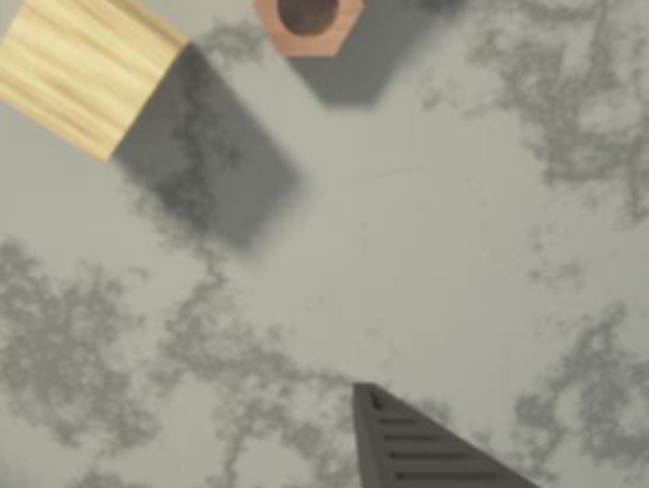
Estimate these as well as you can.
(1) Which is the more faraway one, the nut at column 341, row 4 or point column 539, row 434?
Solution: point column 539, row 434
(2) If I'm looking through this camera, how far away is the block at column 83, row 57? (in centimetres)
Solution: 17.7 cm
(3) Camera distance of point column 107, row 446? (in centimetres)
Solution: 28.4 cm
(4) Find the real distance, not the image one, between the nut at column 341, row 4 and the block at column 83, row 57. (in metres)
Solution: 0.084 m
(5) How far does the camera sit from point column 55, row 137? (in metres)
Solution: 0.226 m
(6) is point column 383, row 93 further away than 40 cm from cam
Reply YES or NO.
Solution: NO
